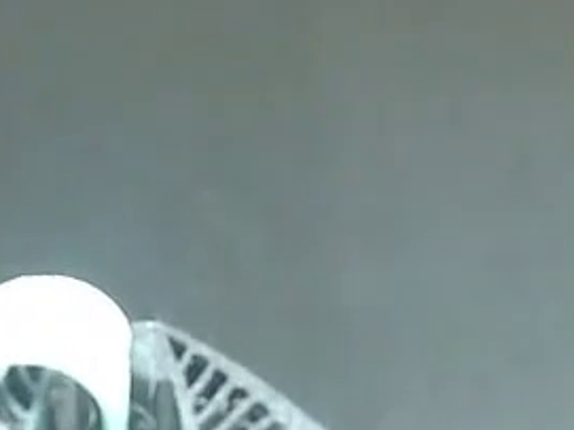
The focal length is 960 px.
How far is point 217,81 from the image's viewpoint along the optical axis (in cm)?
37.3

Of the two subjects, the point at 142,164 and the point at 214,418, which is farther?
the point at 142,164

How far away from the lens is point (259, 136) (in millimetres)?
365

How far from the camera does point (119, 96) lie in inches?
14.42

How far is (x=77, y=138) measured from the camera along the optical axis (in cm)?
35.8

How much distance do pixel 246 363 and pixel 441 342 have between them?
0.067m

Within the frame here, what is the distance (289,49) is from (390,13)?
0.044 m

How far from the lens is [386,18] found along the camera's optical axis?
392 millimetres

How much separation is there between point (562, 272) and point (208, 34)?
158mm

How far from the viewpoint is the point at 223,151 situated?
36.1 cm

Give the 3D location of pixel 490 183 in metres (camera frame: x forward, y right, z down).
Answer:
(0.368, 0.074, -0.012)

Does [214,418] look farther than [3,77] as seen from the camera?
No

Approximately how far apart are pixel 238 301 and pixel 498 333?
0.294 ft

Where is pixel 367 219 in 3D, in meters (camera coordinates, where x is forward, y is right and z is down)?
(0.357, 0.029, 0.001)

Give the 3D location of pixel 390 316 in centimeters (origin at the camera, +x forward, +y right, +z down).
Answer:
(34.5, 3.6, 3.5)

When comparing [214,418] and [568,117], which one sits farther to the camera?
[568,117]

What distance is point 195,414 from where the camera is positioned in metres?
0.114

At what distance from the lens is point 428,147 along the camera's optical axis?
371 millimetres

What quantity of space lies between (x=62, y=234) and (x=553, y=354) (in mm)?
175

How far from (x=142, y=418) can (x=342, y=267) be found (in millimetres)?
229

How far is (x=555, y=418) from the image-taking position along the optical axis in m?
0.337
